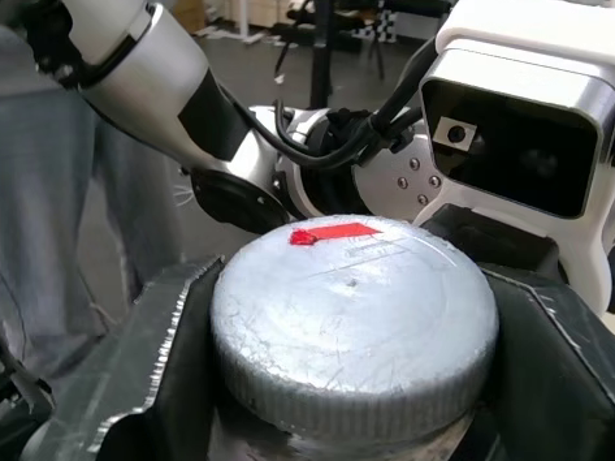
Please tell me the depth of the point at x=446, y=310 as seen from the camera.
8.1 cm

Estimate how far from the lens the point at x=445, y=357 is.
7.4 cm

I want the one farther from the camera, the point at x=104, y=34 or the point at x=479, y=186.
the point at x=104, y=34

Work out which of the point at x=475, y=236 and the point at x=372, y=334 is closer to the camera.
the point at x=372, y=334

Estimate the camera's range to the point at x=466, y=175.
12.7 cm

